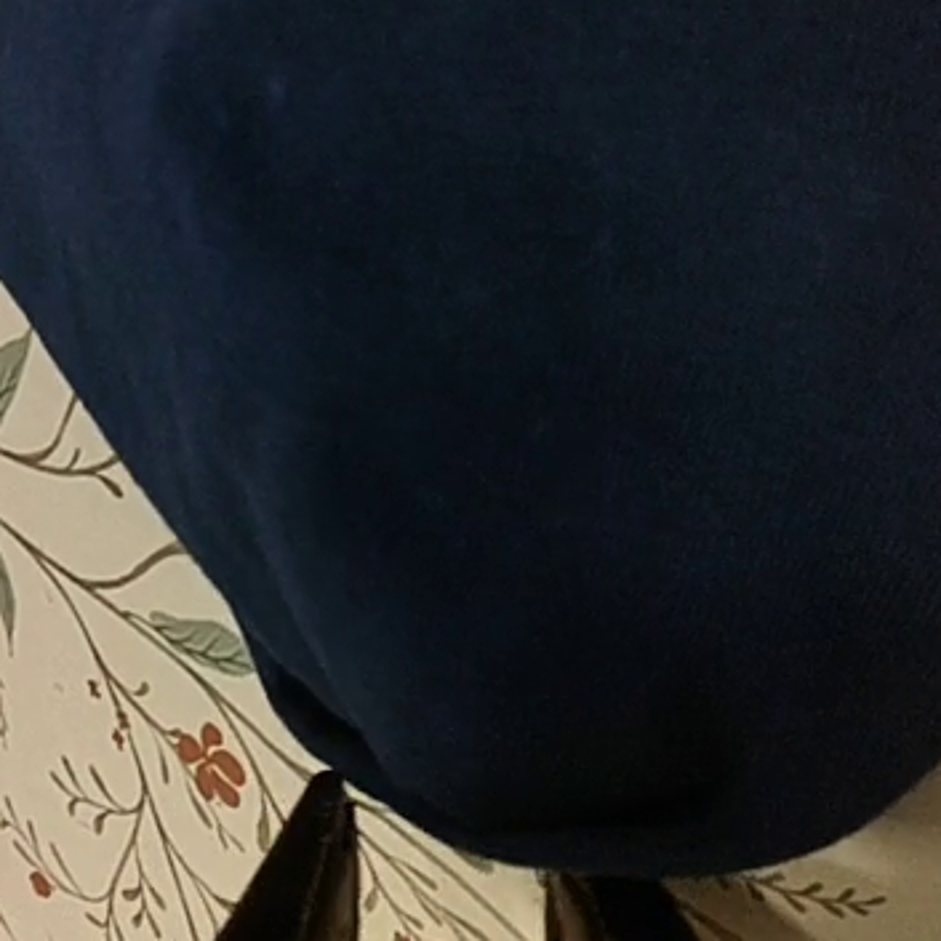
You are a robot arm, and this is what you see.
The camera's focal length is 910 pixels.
Input: am i left of the navy cloth at (630,190)
Yes or no?
Output: Yes.
Input: Please estimate how far the navy cloth at (630,190) lies ahead of the gripper tips along its pointing axis.
Output: 1 centimetre.
Input: From the gripper's perspective, how far above or below its aim is the navy cloth at (630,190)?
Output: Up by 7 centimetres.
